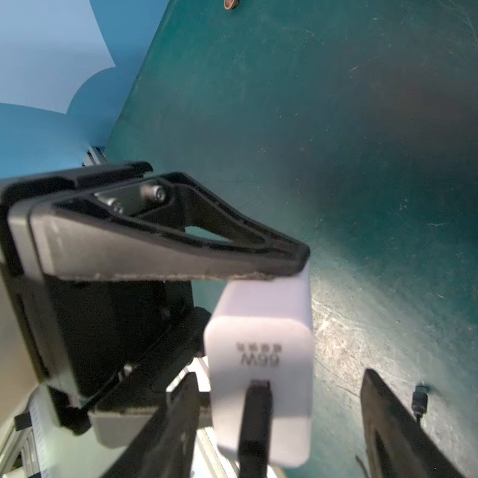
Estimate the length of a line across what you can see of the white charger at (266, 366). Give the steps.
Physical size ≈ 2.8 cm
Endpoints: (209, 370), (312, 363)
Apparent size = √((312 - 209)² + (370 - 363)²) = 103 px
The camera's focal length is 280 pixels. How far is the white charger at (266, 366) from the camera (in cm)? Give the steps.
Distance = focal length × physical size / apparent size = 280 × 2.8 / 103 = 7.6 cm
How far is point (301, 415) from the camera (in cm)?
7.6
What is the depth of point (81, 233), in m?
0.083
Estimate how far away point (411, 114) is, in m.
0.243
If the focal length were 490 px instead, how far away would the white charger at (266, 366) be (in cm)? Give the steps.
Distance = focal length × physical size / apparent size = 490 × 2.8 / 103 = 13.3 cm
